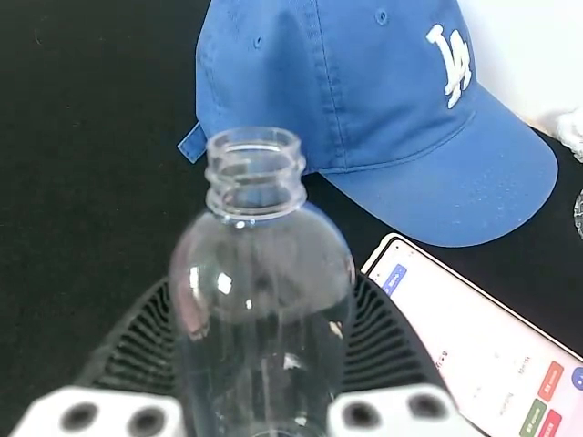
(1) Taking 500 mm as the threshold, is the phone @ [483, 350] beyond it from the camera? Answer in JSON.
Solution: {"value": false}
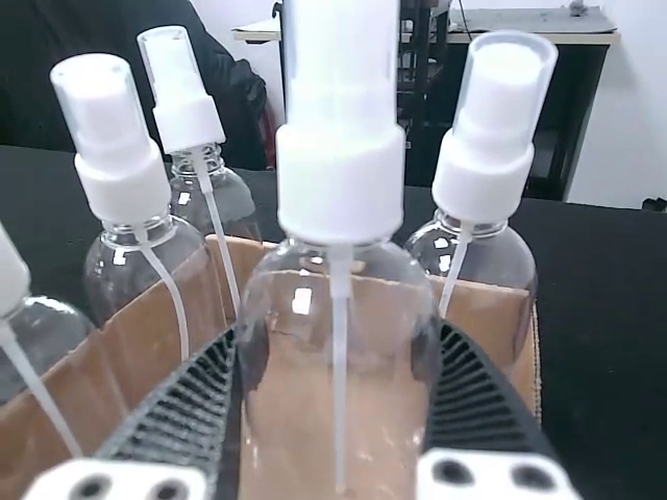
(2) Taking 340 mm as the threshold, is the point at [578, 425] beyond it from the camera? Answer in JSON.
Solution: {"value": false}
